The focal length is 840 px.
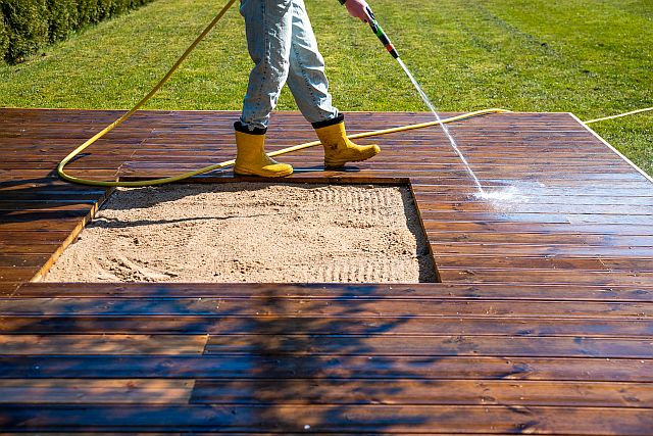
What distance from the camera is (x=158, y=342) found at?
8.23ft

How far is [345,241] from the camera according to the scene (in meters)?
3.42

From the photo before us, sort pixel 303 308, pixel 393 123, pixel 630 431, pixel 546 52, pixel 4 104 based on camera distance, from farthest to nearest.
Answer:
pixel 546 52
pixel 4 104
pixel 393 123
pixel 303 308
pixel 630 431

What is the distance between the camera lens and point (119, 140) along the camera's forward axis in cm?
471

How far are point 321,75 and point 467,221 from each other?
1105mm

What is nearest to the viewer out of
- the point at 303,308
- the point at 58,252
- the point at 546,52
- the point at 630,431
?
the point at 630,431

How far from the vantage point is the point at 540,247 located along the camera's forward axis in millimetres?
3227

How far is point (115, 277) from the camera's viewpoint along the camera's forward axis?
3076 mm

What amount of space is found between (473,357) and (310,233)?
1.22m

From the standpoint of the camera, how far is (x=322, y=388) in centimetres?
228

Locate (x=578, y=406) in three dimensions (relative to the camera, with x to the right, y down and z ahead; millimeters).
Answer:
(661, 496, 2211)

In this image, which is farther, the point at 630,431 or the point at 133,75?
the point at 133,75

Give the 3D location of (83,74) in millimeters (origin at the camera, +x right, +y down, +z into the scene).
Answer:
(-2233, -1320, 7715)

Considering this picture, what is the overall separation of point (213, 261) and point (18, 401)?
1118 millimetres

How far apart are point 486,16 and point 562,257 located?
8.16 metres

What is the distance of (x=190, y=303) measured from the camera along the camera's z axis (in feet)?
9.02

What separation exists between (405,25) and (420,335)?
27.2 ft

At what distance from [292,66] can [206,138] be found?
93cm

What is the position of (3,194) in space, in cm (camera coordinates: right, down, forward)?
(-146, -11, 381)

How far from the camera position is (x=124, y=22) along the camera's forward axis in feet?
35.4

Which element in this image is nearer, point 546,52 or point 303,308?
point 303,308

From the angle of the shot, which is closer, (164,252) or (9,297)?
(9,297)

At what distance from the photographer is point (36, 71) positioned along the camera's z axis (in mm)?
7859
